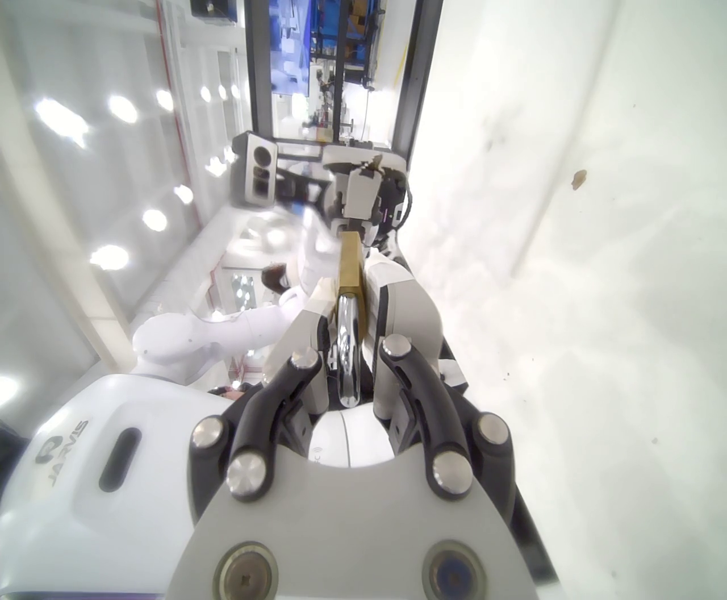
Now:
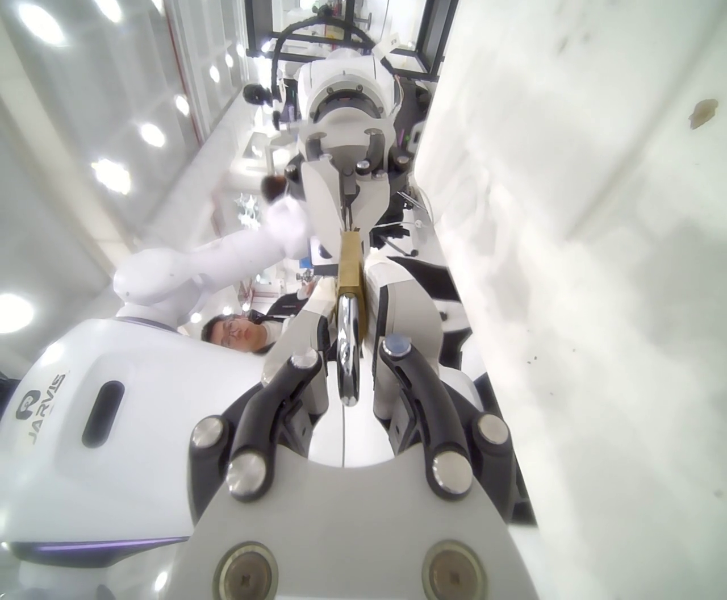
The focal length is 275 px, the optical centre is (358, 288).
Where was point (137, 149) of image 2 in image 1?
[139, 233]
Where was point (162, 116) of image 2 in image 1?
[165, 204]
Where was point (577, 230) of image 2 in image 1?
[517, 269]
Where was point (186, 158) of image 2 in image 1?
[185, 239]
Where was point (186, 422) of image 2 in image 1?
hidden
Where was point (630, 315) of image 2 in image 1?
[560, 321]
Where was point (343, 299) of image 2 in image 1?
moved
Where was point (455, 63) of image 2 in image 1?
[420, 159]
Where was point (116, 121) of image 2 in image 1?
[122, 208]
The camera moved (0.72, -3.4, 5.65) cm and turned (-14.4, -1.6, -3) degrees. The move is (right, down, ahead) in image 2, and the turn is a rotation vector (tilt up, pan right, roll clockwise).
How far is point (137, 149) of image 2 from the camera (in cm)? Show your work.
Match in image 1: (139, 233)
Lens distortion: too large to triangulate
Estimated depth ≈ 344.4 cm
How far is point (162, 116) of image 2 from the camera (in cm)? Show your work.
Match in image 1: (165, 204)
Lens distortion: too large to triangulate
Estimated depth ≈ 367.2 cm
